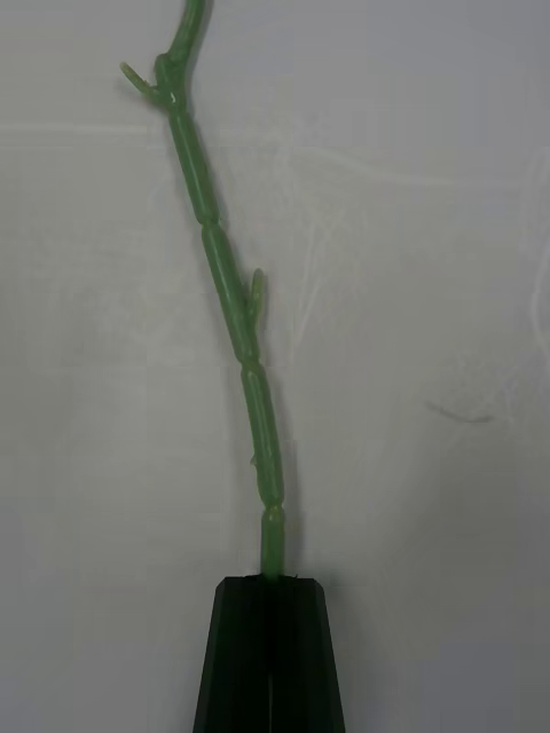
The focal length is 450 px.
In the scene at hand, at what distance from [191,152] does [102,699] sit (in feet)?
0.46

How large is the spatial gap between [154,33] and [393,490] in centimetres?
12.6

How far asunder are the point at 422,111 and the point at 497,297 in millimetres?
47

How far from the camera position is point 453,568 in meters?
0.11

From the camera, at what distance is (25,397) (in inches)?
4.54

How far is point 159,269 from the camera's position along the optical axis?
0.11 m

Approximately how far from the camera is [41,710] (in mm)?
117

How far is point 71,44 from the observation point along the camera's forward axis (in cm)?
11.2

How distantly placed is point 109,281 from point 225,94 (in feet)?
0.18

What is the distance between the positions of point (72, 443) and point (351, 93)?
0.11 metres

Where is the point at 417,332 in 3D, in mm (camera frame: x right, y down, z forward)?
(34, -8, 105)

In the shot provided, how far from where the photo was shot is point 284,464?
0.359ft

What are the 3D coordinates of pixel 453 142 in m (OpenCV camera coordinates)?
(0.042, -0.052, 0.103)

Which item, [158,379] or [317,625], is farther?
[158,379]

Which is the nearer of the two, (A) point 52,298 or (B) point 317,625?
(B) point 317,625

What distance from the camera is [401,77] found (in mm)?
104

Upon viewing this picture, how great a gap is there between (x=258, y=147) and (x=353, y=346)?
0.05 m

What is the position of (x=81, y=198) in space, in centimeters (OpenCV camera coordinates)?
(-4.8, -4.2, 11.2)

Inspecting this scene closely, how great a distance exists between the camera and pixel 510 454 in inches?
4.10

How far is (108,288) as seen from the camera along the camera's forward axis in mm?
112
